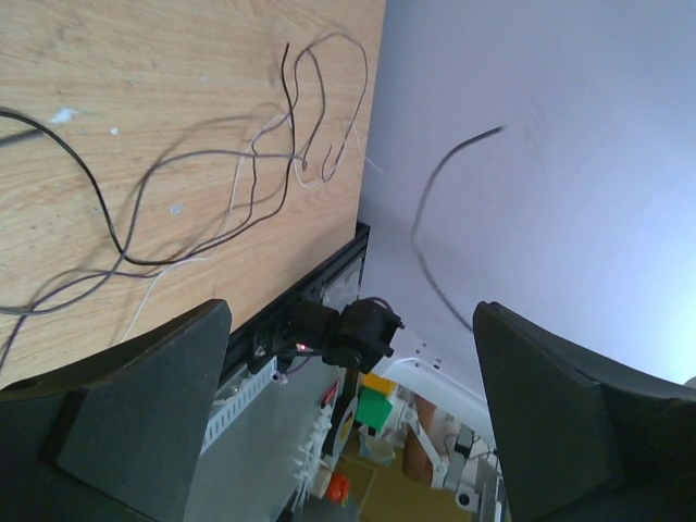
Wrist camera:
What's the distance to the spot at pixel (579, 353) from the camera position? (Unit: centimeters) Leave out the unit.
9
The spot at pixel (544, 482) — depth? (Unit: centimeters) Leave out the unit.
9
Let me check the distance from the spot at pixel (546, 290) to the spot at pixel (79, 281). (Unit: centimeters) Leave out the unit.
73
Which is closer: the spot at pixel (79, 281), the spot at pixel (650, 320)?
spot at pixel (79, 281)
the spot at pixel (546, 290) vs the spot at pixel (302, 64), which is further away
spot at pixel (546, 290)
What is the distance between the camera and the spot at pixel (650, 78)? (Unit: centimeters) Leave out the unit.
61
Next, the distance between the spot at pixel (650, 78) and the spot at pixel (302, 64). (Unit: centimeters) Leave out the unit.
51
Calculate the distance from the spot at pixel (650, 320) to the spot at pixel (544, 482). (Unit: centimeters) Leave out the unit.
79
